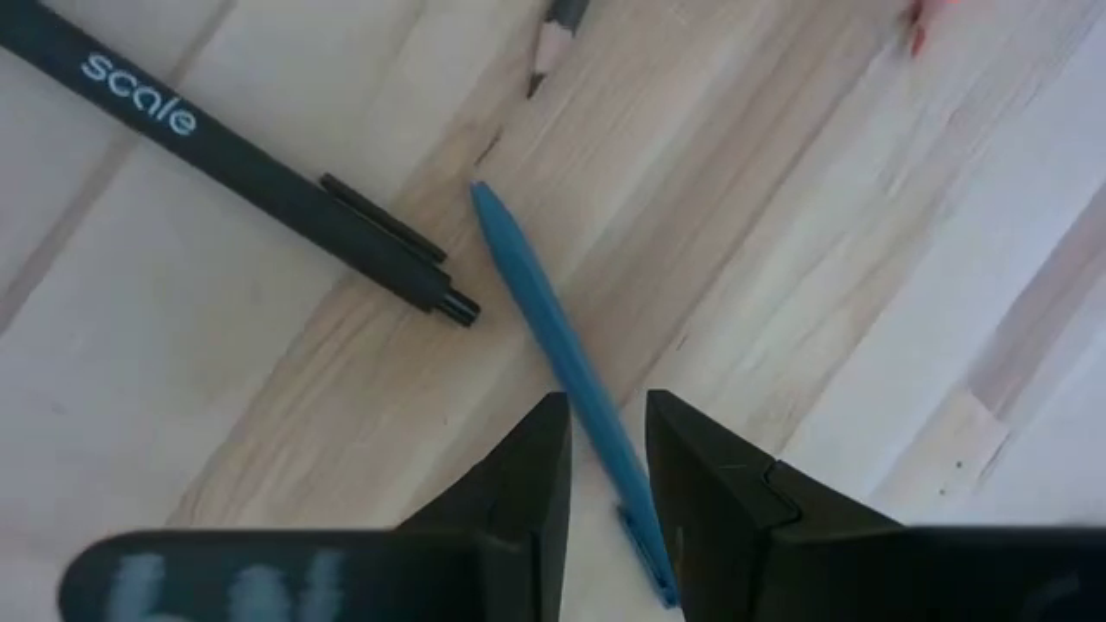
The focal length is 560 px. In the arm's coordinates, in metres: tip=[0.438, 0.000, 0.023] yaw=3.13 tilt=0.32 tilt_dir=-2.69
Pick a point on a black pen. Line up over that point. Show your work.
Black pen: pixel (324, 209)
Where the gripper would land: (566, 364)
Error right in the image ≈ -0.052 m
Error up in the image ≈ 0.037 m
Image right, in the arm's axes = (cos(yaw), sin(yaw)) = (cos(3.13), sin(3.13)) = (-1.000, 0.012)
Image up, in the arm's axes = (-sin(yaw), cos(yaw)) = (-0.012, -1.000)
Move = error right × image right + error up × image up = -0.052 × (-1.000, 0.012) + 0.037 × (-0.012, -1.000) = (0.052, -0.038) m
New position = tip + move = (0.438, 0.000) + (0.052, -0.038) = (0.490, -0.038) m
Distance to move = √(0.052² + (-0.038)²) = 0.064 m
Lined up to begin with (within 0.02 m)? 0.064 ≥ 0.02, so no
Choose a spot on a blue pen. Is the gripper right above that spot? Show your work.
Blue pen: pixel (512, 253)
Where the gripper would land: (566, 364)
Error right in the image ≈ -0.013 m
Error up in the image ≈ 0.028 m
Image right, in the arm's axes = (cos(yaw), sin(yaw)) = (cos(3.13), sin(3.13)) = (-1.000, 0.012)
Image up, in the arm's axes = (-sin(yaw), cos(yaw)) = (-0.012, -1.000)
Move = error right × image right + error up × image up = -0.013 × (-1.000, 0.012) + 0.028 × (-0.012, -1.000) = (0.013, -0.028) m
New position = tip + move = (0.438, 0.000) + (0.013, -0.028) = (0.451, -0.028) m
Distance to move = √(0.013² + (-0.028)²) = 0.031 m
Lined up (within 0.02 m)? 0.031 ≥ 0.02, so no
